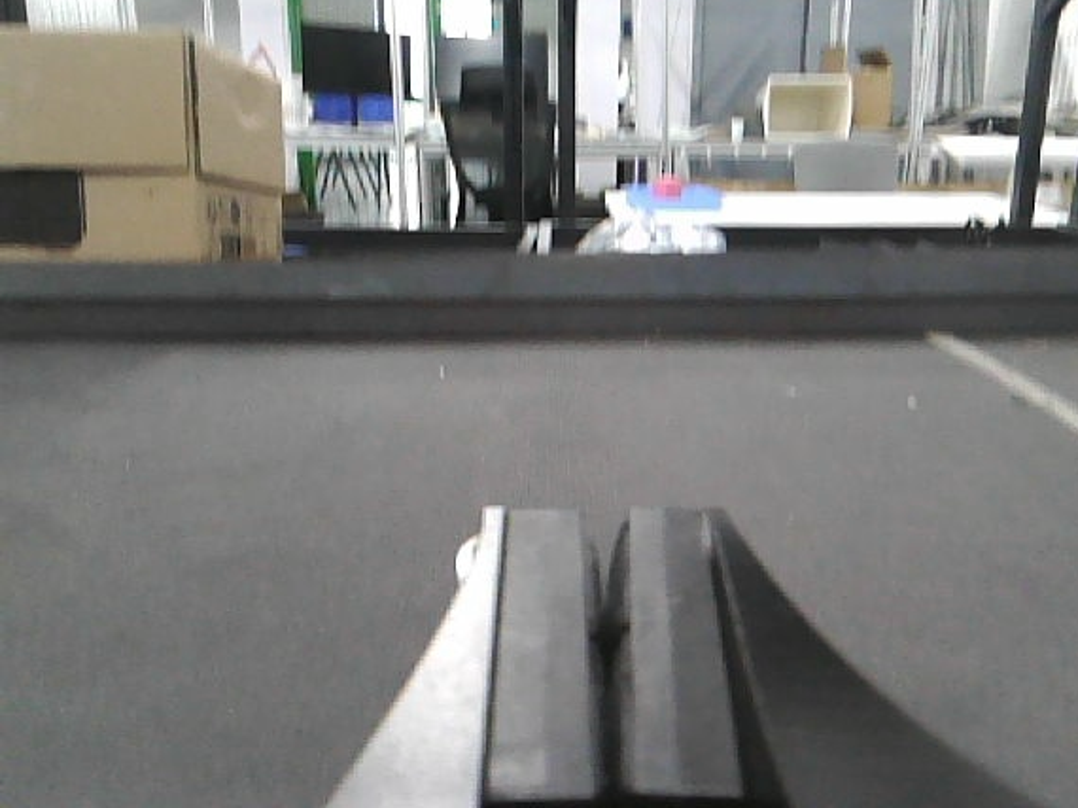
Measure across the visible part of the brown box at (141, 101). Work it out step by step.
Real span ~ 13.7 cm
Opposite edges: (135, 173), (148, 32)
Span in pixels = sqrt((148 - 135)**2 + (173 - 32)**2) = 142 px
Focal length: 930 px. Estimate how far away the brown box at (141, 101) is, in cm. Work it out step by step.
Distance = focal length * real span / span in pixels = 930 * 13.7 / 142 = 89.7 cm
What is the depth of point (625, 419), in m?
0.728
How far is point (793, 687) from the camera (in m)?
0.083
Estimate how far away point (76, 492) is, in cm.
60.5
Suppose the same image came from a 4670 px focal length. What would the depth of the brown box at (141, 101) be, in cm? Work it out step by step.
Distance = focal length * real span / span in pixels = 4670 * 13.7 / 142 = 450.6 cm
